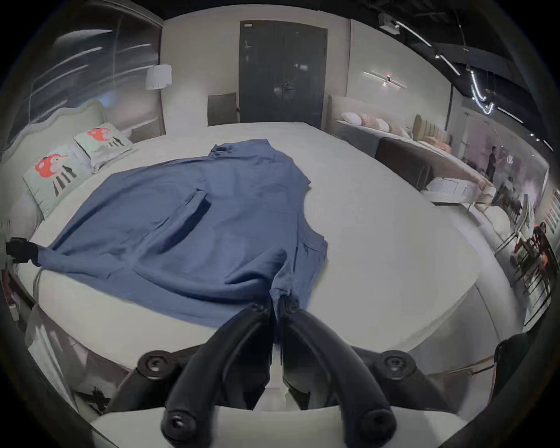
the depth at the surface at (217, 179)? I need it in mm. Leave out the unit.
310
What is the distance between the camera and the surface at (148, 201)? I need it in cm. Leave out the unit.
25.3
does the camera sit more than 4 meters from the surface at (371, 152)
no
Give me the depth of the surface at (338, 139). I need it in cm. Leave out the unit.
74.9
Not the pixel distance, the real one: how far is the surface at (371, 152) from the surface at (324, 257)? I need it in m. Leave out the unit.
1.939
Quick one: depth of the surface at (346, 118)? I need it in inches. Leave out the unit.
87.3
